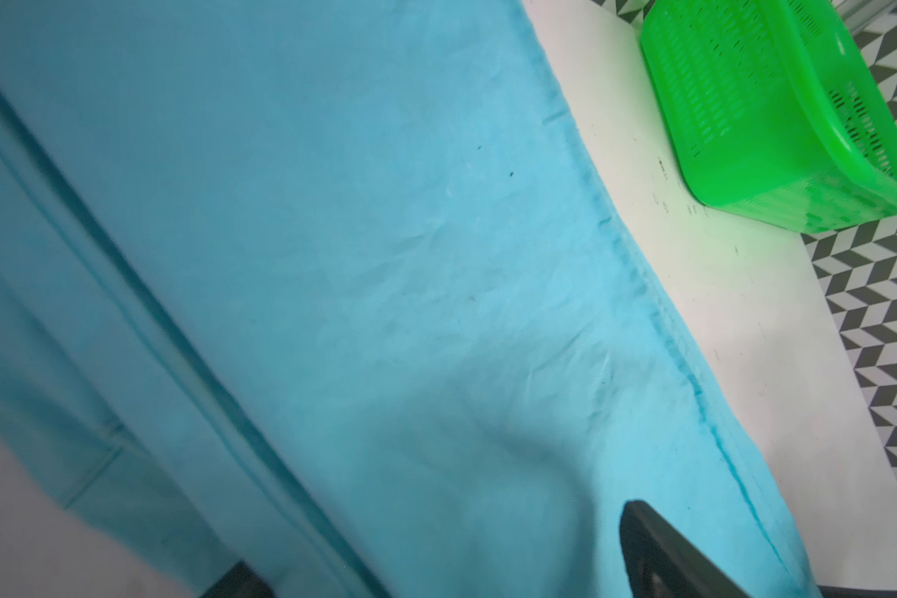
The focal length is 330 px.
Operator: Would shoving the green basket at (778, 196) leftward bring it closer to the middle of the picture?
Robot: Yes.
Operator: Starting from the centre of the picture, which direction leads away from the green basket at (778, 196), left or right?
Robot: Left.
